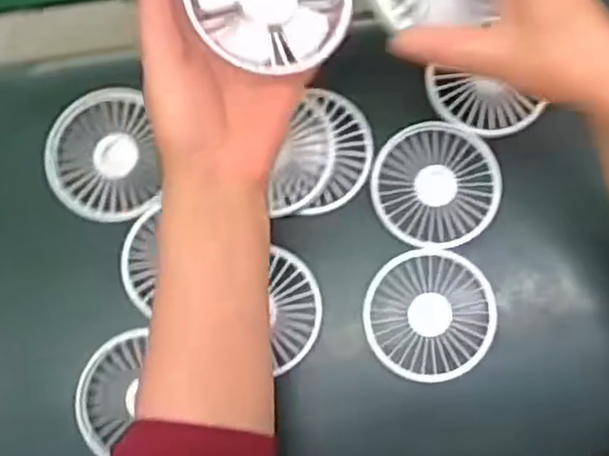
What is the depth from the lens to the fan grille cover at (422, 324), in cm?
48.9
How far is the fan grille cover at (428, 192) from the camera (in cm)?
50.1
